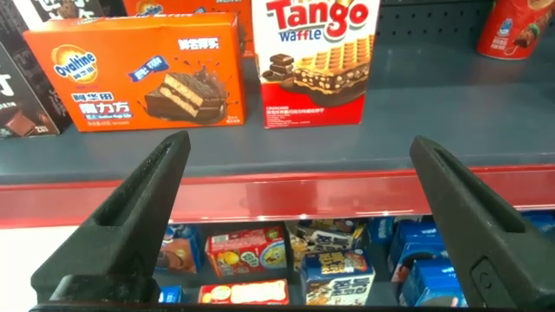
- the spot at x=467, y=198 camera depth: 88mm
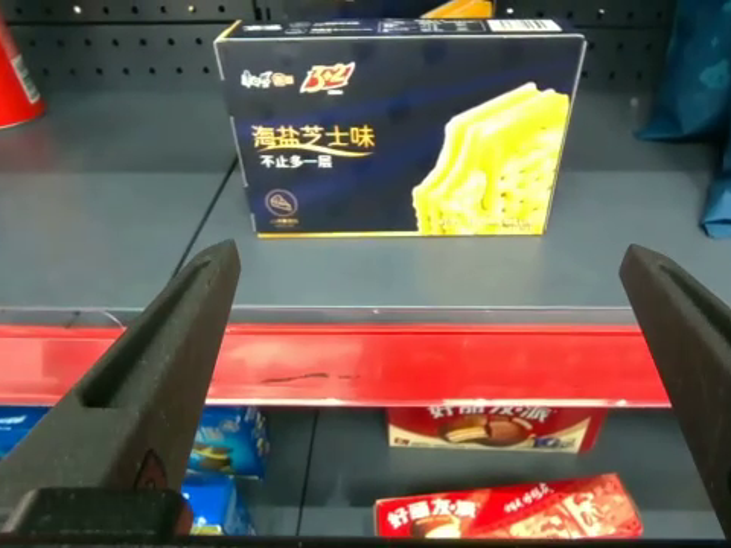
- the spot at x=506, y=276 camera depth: 305mm
